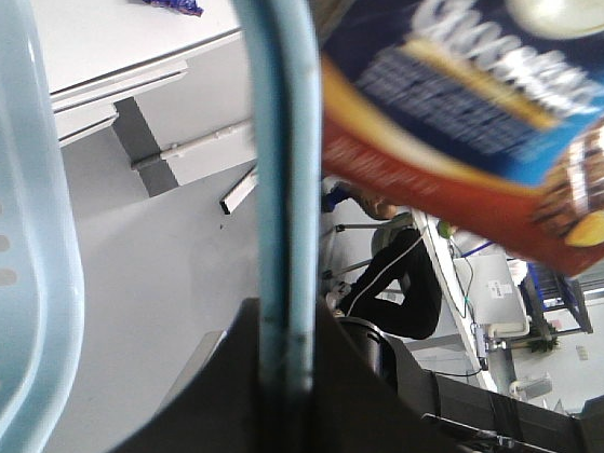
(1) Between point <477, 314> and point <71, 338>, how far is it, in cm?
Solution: 207.5 cm
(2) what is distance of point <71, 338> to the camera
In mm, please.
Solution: 254 mm
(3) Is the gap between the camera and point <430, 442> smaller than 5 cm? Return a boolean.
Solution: False
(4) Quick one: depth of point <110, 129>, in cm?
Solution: 154.7 cm
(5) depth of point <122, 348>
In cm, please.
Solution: 139.0 cm
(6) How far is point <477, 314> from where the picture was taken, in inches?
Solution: 84.6 in
